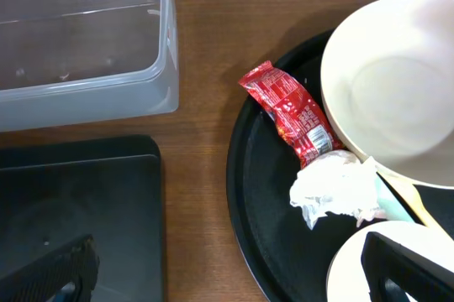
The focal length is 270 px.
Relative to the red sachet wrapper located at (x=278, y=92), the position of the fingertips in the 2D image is lower.
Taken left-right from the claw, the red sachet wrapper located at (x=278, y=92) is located 47 mm to the right.
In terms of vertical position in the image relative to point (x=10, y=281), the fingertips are further up.
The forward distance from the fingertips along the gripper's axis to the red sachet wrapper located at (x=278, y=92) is 202 mm.
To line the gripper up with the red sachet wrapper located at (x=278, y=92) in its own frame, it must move 4 mm up.
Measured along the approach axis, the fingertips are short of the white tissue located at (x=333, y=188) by 136 mm.
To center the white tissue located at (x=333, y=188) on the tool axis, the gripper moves 92 mm to the right and 67 mm down.
